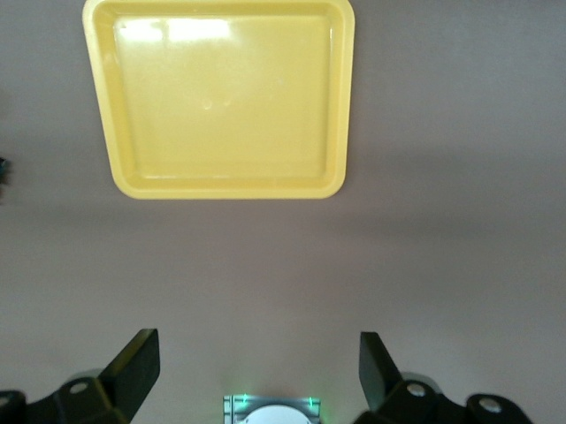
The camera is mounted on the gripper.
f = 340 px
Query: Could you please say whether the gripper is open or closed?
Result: The gripper is open, with its two fingers well apart.
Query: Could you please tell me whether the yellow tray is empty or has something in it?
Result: The yellow tray is empty.
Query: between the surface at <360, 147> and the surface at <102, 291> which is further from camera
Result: The surface at <102, 291>
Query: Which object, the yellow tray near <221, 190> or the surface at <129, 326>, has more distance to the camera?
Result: The surface at <129, 326>
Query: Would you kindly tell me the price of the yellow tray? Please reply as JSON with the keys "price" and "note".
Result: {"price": null, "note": "The price can't be told from the photo."}
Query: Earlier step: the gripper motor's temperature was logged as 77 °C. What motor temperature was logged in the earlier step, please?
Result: 77 °C
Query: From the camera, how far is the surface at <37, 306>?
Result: Roughly 23.7 inches
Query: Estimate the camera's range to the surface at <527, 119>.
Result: Roughly 19.1 inches
